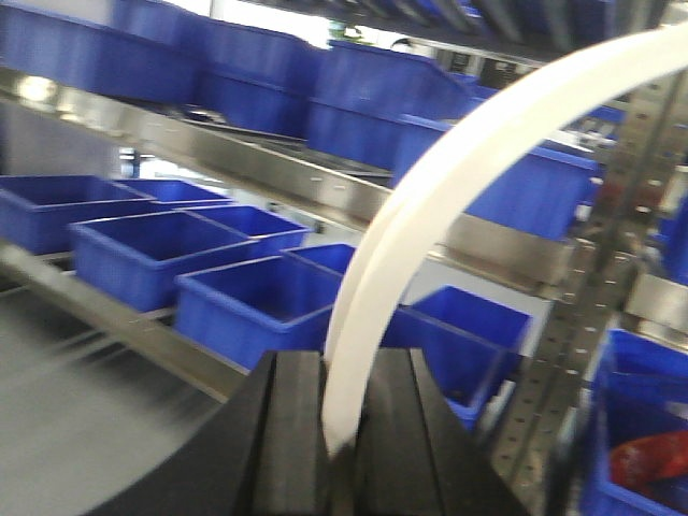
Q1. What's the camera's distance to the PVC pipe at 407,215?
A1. Maybe 9.2cm.

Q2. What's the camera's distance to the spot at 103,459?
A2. Maybe 146.6cm.

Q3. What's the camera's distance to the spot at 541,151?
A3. Maybe 91.8cm.

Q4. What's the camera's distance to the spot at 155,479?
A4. Maybe 6.8cm.

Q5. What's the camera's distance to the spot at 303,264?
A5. Maybe 186.7cm.

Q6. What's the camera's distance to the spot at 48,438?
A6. Maybe 150.2cm.

